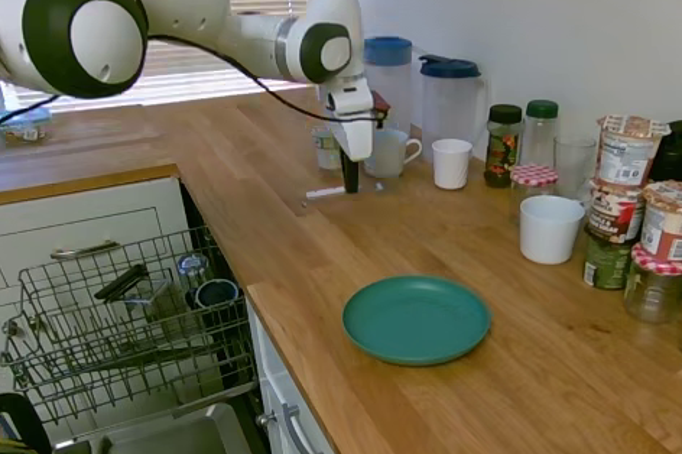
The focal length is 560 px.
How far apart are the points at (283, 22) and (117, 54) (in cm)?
38.3
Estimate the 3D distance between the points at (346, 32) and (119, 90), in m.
0.425
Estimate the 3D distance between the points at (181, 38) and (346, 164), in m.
0.414
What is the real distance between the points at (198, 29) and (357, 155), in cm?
34.2
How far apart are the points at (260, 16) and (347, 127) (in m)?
0.205
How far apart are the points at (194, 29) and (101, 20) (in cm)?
17.3
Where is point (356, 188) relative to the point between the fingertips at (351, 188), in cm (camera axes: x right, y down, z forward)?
0.9, 0.2, -0.9
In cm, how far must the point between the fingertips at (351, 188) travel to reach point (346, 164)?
6.5
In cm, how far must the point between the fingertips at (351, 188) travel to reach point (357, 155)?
14.7
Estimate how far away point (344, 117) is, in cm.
90.0
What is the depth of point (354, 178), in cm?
104.3
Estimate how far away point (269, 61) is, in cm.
83.3
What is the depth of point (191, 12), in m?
0.608
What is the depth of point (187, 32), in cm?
62.7
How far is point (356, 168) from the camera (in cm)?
102.9
